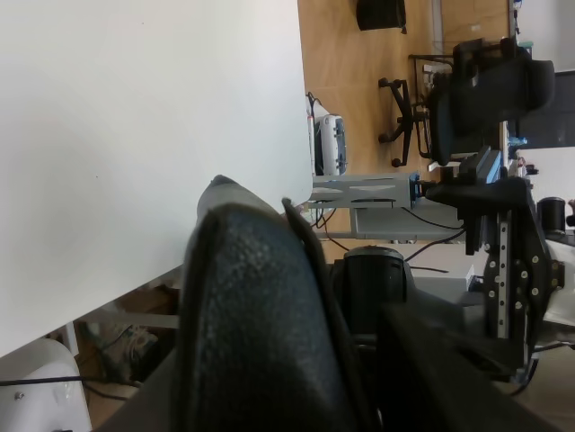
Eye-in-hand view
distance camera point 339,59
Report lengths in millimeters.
Estimated at 2853 millimeters.
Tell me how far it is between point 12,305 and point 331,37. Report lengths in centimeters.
My estimate is 260.4 centimeters.
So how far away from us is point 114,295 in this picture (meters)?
Point 114,295 sits about 0.467 meters away.
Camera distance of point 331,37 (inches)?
108.9 inches.
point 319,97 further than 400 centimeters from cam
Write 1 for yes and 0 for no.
0
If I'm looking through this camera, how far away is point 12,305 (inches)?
Roughly 14.9 inches from the viewpoint.
